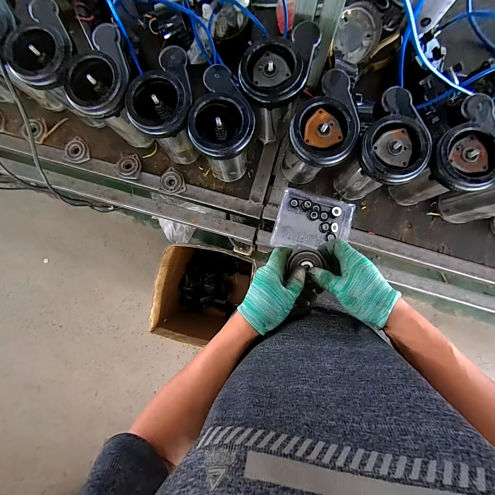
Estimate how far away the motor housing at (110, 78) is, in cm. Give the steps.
Edges: (100, 24), (140, 148)
Real size ≈ 29.5 cm
Apparent size = √((140 - 100)² + (148 - 24)²) = 130 px
Focal length ≈ 230 px
Distance from the camera = focal length × real size / apparent size = 230 × 29.5 / 130 = 52.2 cm
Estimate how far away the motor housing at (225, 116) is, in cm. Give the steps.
Edges: (229, 70), (210, 170)
Real size ≈ 22.4 cm
Apparent size = √((229 - 210)² + (170 - 70)²) = 102 px
Distance from the camera = focal length × real size / apparent size = 230 × 22.4 / 102 = 50.5 cm
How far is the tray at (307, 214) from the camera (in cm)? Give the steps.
Edges: (276, 216), (349, 236)
Real size ≈ 18.2 cm
Apparent size = √((349 - 276)² + (236 - 216)²) = 76 px
Distance from the camera = focal length × real size / apparent size = 230 × 18.2 / 76 = 55.1 cm
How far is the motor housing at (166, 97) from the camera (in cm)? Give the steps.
Edges: (166, 47), (181, 165)
Real size ≈ 26.7 cm
Apparent size = √((181 - 166)² + (165 - 47)²) = 119 px
Distance from the camera = focal length × real size / apparent size = 230 × 26.7 / 119 = 51.6 cm
